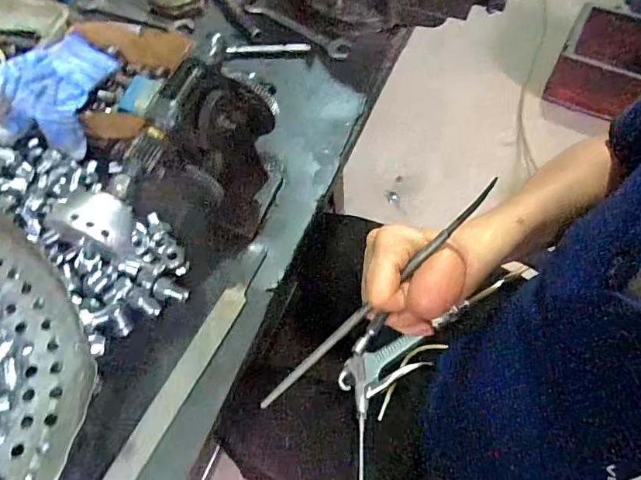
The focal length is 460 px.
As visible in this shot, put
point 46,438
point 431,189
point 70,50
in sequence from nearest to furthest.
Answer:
1. point 46,438
2. point 70,50
3. point 431,189

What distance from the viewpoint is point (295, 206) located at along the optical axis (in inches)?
19.95

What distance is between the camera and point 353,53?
0.617 metres

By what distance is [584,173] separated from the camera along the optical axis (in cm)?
37.6

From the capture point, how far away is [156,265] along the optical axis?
0.466 m

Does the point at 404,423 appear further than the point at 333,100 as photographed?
No

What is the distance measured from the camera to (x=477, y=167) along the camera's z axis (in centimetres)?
126.1

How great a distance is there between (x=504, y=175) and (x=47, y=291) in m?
1.148

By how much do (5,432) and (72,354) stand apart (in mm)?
70

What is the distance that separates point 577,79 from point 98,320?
4.372 feet

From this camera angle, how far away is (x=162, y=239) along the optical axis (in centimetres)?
46.4

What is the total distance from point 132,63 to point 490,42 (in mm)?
1368

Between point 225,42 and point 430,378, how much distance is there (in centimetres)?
40.1

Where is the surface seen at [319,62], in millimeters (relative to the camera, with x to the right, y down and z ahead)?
(0, -236, 615)

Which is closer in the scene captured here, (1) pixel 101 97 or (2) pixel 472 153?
(1) pixel 101 97

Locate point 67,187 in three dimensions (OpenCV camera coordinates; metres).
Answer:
(-0.269, -0.056, 0.504)

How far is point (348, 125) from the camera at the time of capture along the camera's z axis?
1.865 ft

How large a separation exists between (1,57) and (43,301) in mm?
348

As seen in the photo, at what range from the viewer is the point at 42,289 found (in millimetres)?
417

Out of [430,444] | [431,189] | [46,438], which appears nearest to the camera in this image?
[46,438]

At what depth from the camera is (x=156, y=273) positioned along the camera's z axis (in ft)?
1.519

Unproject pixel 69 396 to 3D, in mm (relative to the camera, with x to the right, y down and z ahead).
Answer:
(-202, 126, 381)

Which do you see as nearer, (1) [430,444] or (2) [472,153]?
(1) [430,444]
